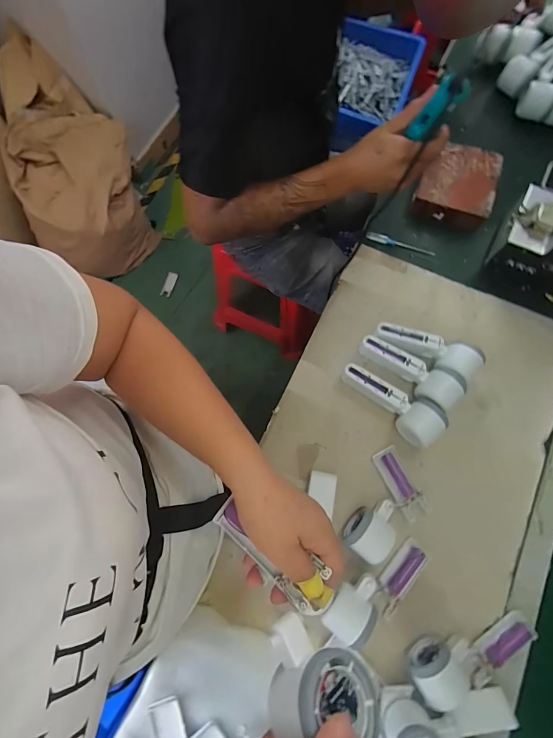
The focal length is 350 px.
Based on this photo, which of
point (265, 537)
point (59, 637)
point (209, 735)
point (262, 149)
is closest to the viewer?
point (59, 637)

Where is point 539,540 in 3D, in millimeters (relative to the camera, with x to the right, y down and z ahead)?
(376, 245, 502)

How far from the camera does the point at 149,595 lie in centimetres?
32.5

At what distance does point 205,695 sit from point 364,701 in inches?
13.12

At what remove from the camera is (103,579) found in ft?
0.61

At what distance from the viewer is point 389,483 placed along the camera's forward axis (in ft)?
1.70

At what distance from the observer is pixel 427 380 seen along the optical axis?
0.54 m

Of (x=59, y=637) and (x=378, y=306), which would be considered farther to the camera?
(x=378, y=306)

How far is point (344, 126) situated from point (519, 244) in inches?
29.11

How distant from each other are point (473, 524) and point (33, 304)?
58.4 cm

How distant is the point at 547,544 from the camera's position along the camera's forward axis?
0.50 meters

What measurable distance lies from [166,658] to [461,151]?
940 mm

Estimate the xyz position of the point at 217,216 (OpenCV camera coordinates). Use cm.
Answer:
(-9.3, -24.2, 55.6)

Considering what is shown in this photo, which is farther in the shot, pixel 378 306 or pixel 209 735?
pixel 378 306

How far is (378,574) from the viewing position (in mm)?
494

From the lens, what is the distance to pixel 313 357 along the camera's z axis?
58.9 centimetres

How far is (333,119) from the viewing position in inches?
26.46

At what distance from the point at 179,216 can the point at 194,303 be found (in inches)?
14.64

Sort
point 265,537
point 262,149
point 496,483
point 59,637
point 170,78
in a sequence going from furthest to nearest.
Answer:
point 170,78 > point 262,149 > point 496,483 > point 265,537 > point 59,637

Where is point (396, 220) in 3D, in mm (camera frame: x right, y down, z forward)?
(234, -288, 686)

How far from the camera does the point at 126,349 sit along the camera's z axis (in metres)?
0.30

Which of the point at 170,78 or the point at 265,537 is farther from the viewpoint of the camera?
the point at 170,78

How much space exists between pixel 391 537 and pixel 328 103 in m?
0.71
